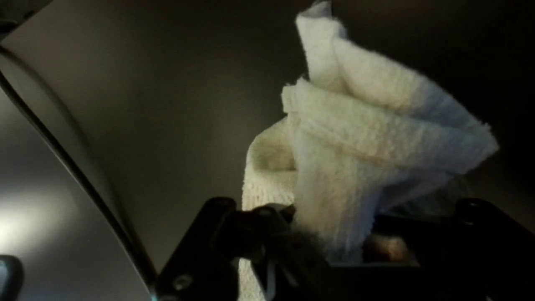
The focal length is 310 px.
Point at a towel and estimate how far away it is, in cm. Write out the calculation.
Location: (376, 137)
Opposite edges: (293, 218), (408, 68)
Span in the image = √((408 − 293)² + (218 − 68)²) = 189 px
Physical span ≈ 7.1 cm
Distance = focal length × physical span ÷ span in the image = 310 × 7.1 ÷ 189 = 11.6 cm
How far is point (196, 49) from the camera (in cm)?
20.7
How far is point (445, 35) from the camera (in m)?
0.148
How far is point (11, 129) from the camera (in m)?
0.337
